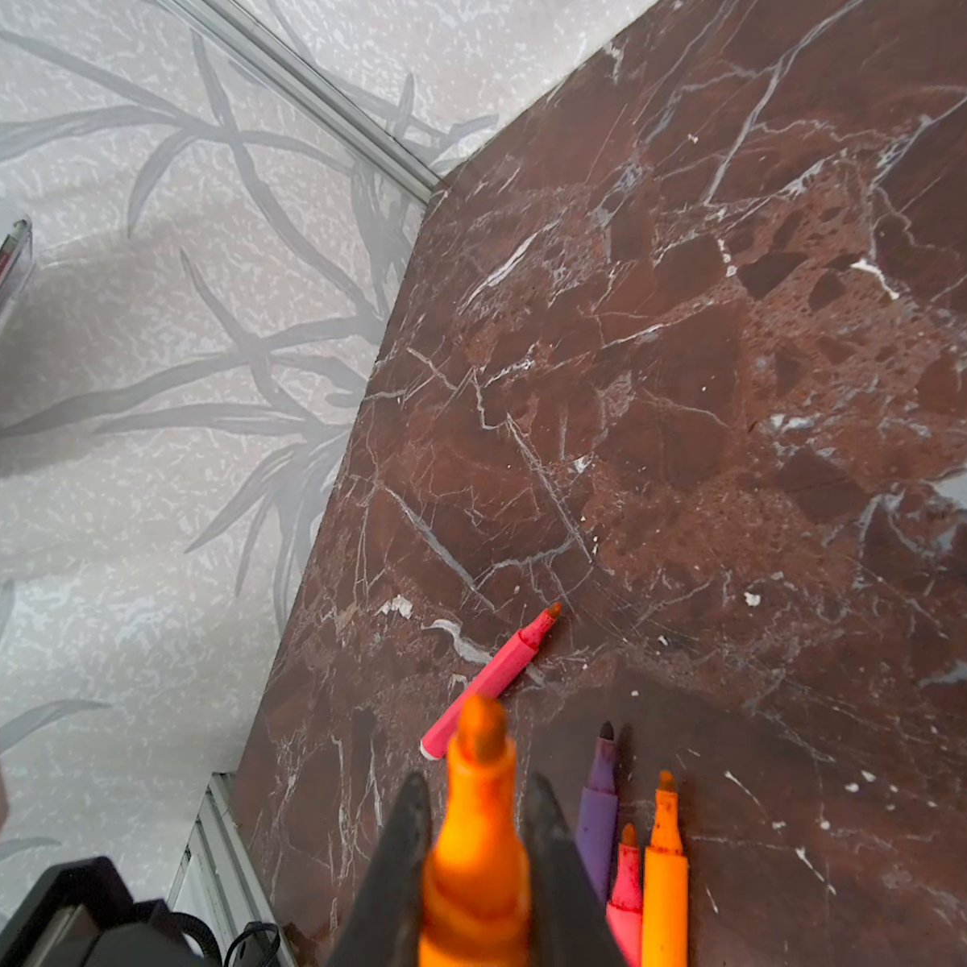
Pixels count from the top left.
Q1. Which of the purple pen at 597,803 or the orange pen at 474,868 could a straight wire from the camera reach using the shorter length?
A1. the orange pen

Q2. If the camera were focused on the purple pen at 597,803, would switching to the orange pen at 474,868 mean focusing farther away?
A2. no

